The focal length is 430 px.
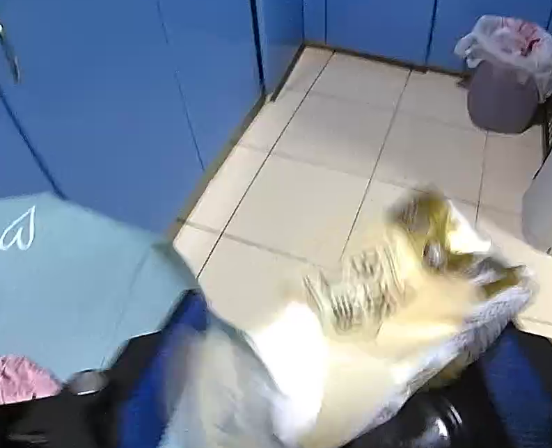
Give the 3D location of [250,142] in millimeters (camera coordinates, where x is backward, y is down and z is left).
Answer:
(-1244, -237, 76)

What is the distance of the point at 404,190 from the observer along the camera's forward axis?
108.5cm

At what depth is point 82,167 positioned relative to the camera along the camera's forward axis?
697 millimetres

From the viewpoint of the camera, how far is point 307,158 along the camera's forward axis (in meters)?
1.19

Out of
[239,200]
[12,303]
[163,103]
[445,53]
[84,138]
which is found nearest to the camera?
[12,303]

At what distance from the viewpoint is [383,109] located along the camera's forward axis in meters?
1.28

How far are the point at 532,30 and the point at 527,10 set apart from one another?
2.67 inches

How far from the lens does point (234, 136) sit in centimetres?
122.2

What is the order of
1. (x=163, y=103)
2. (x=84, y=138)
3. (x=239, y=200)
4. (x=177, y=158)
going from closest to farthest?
(x=84, y=138), (x=163, y=103), (x=177, y=158), (x=239, y=200)

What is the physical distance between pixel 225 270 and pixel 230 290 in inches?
2.20

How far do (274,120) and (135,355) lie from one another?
1249mm

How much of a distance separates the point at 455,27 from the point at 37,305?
135.2 cm

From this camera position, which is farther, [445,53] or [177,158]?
[445,53]

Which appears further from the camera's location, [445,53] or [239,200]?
[445,53]

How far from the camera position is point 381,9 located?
1.25 meters

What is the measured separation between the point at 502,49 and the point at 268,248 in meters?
0.82

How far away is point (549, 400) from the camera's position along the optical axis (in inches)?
2.64

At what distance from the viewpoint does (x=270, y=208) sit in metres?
1.09

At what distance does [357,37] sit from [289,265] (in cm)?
87.8

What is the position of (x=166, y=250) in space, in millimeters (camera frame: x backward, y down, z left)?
(-332, 21, 86)

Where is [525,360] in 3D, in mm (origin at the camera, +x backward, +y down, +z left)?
(-80, 31, -54)

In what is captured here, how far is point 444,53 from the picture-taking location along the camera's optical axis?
1279 millimetres

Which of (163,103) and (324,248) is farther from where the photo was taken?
(324,248)
